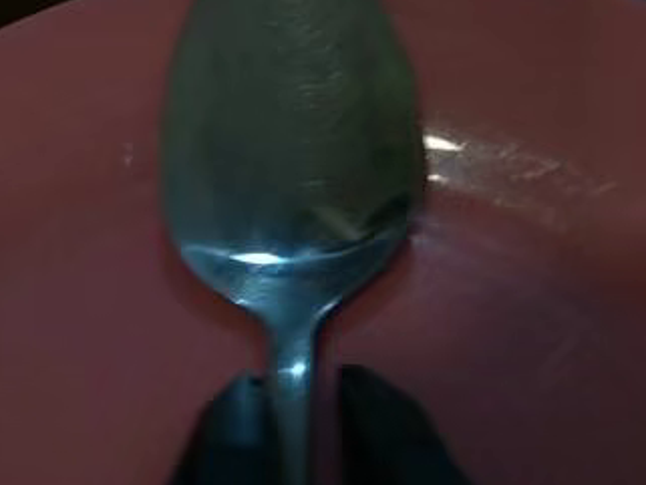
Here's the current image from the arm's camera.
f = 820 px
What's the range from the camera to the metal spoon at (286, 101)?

~0.120 m

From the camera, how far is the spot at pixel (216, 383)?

~0.117 m

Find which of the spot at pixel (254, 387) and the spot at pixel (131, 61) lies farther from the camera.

The spot at pixel (131, 61)

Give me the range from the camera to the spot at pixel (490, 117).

~0.129 m

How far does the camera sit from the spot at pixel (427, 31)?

~0.133 m

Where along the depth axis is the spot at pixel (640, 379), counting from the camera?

~0.113 m

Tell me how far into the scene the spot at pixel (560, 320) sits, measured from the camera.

~0.119 m

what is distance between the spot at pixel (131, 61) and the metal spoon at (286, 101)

~0.034 m

